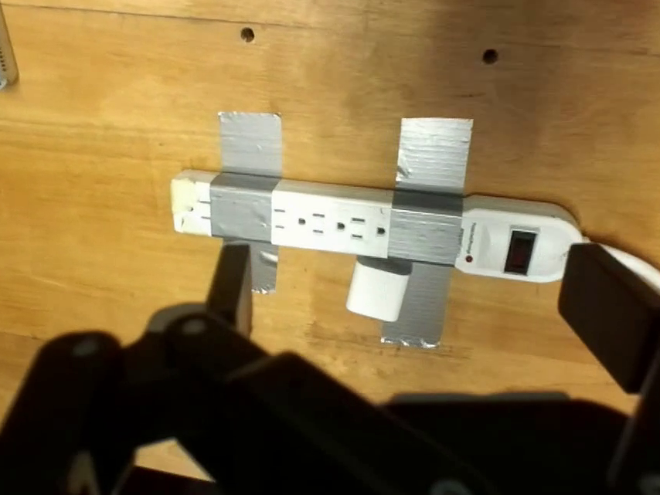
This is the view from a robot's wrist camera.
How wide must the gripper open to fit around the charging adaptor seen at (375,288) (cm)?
Probably around 4.0 cm.

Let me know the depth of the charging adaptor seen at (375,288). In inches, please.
Close to 16.5 in.

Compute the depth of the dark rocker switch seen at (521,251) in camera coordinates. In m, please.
I'd say 0.374 m.

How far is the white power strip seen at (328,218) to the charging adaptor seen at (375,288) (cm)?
~6.5 cm

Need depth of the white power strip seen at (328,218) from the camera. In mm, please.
Depth: 401 mm.

